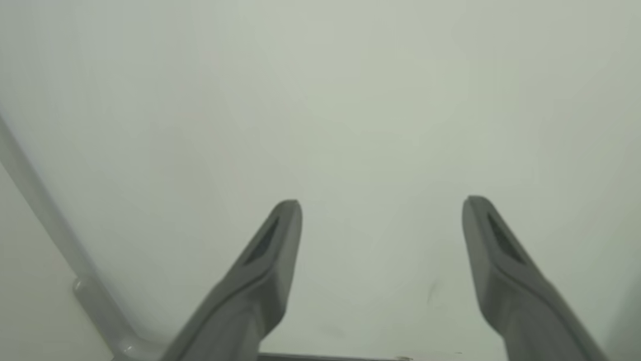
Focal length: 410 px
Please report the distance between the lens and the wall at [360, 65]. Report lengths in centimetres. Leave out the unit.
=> 42.1
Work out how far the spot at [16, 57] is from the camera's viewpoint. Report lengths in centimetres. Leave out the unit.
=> 58.2
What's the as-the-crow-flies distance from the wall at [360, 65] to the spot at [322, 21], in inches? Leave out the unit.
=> 2.2
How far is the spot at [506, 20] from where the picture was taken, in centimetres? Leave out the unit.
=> 35.2
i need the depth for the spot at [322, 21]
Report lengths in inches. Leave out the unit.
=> 16.3
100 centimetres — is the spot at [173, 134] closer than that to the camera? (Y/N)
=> Y.
